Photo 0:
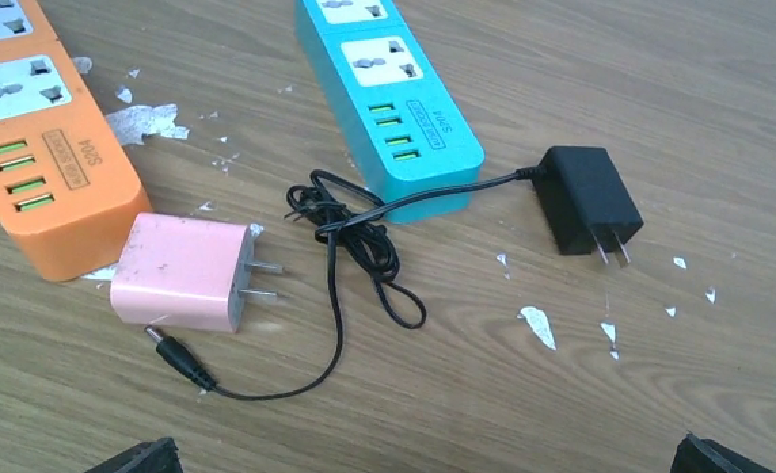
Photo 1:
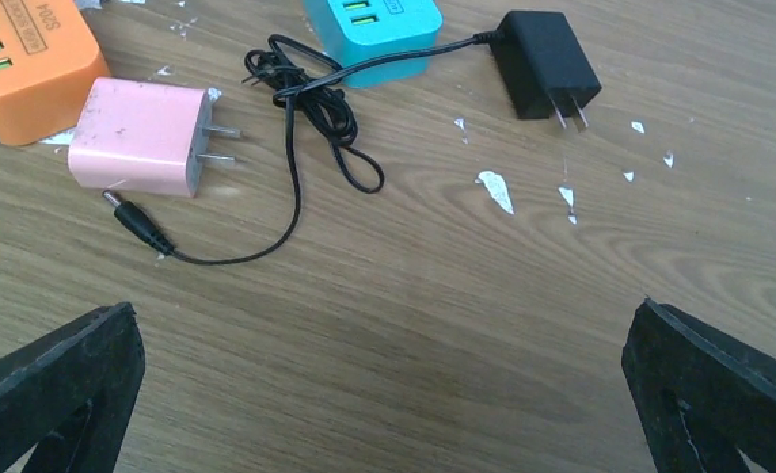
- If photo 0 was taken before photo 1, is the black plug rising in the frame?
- yes
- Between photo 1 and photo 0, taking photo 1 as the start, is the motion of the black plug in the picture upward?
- no
